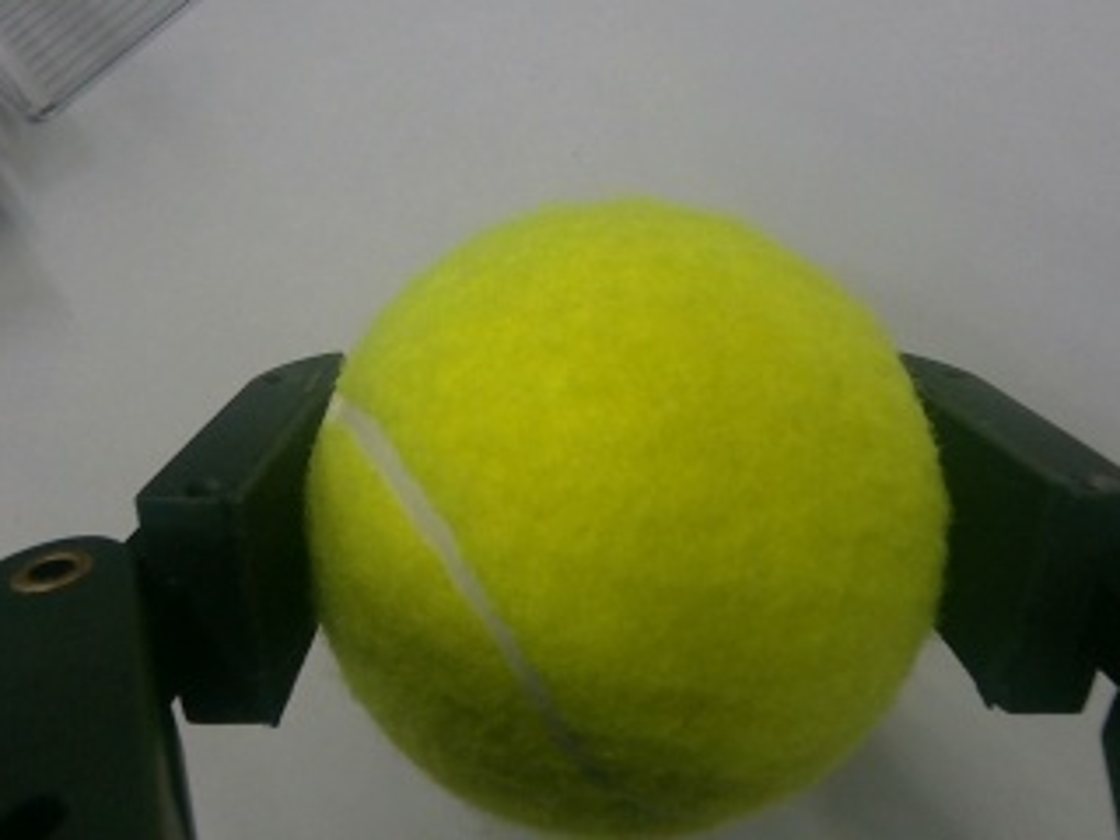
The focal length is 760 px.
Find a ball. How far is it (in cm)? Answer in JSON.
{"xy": [628, 505], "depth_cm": 6.4}
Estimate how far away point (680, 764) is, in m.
0.067
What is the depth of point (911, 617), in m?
0.073
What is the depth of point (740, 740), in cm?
6.7
